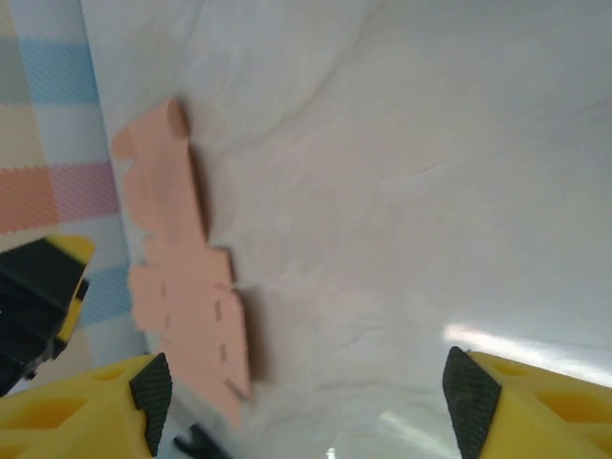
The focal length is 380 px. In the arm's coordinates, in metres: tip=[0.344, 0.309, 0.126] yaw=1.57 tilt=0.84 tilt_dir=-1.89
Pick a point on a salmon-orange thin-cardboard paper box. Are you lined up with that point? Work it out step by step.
Salmon-orange thin-cardboard paper box: pixel (185, 296)
Spot straight below the gripper: (489, 270)
Gap right in the image ≈ -0.336 m
Gap up in the image ≈ -0.116 m
Image right, in the arm's axes = (cos(yaw), sin(yaw)) = (cos(1.57), sin(1.57)) = (0.001, 1.000)
Image up, in the arm's axes = (-sin(yaw), cos(yaw)) = (-1.000, 0.001)
Move = gap right · image right + gap up · image up = -0.336 · (0.001, 1.000) + (-0.116) · (-1.000, 0.001) = (0.116, -0.336) m
Target = tip + move = (0.344, 0.309) + (0.116, -0.336) = (0.460, -0.027) m
Length of the move = √(0.116² + (-0.336)²) = 0.355 m
Lined up (within 0.02 m)? 0.355 ≥ 0.02, so no
